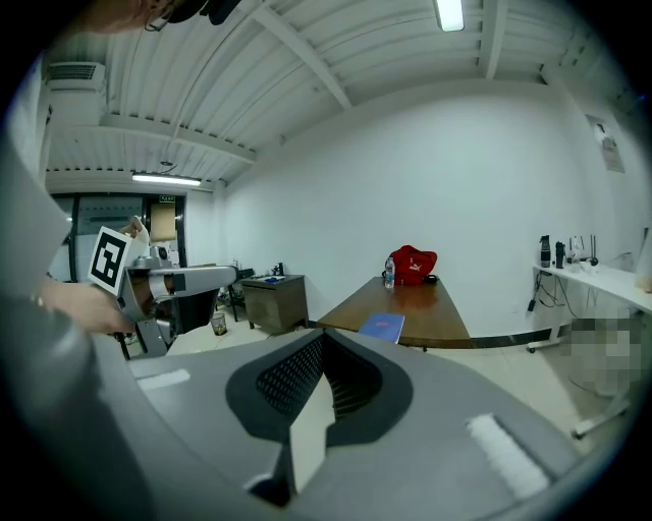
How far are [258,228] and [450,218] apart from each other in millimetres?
2544

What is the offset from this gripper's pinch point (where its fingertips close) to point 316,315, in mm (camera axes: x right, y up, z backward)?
(-118, -715, -1811)

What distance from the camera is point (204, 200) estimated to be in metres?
3.003

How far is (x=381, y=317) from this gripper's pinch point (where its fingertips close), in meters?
0.599

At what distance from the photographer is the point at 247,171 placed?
252.4 centimetres

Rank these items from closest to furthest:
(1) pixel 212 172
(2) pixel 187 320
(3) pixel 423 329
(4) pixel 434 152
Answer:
(2) pixel 187 320 → (3) pixel 423 329 → (4) pixel 434 152 → (1) pixel 212 172

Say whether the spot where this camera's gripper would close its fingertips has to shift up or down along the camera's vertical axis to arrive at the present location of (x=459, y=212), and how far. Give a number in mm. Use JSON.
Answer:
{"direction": "up", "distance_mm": 422}

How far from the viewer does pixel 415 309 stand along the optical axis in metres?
0.639

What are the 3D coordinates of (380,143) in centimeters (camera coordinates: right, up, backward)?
(54.1, 112.2, -128.4)

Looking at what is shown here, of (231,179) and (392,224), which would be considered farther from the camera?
(231,179)

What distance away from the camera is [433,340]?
1.325 ft

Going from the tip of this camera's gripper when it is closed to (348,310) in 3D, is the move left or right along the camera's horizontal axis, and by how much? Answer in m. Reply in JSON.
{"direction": "right", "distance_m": 0.123}

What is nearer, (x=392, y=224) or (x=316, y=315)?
(x=392, y=224)

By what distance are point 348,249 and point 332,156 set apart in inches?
42.91

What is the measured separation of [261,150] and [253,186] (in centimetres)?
67.4

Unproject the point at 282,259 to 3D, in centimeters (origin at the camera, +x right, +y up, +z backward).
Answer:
(-61.6, -4.6, -214.6)

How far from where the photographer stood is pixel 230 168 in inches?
103.64

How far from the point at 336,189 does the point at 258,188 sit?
1.511 meters

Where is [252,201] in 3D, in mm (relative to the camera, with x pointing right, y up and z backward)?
(-1288, 958, -2459)

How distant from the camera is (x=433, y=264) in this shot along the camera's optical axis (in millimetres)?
1041

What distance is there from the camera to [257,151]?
90.60 inches

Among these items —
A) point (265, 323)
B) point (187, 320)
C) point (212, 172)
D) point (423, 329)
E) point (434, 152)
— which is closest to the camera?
point (187, 320)

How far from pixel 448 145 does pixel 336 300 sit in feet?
6.350

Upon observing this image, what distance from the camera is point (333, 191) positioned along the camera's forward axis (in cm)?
162.0

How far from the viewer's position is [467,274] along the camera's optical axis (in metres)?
1.020

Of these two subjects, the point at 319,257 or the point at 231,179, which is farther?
the point at 231,179

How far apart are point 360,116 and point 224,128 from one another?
6.199 feet
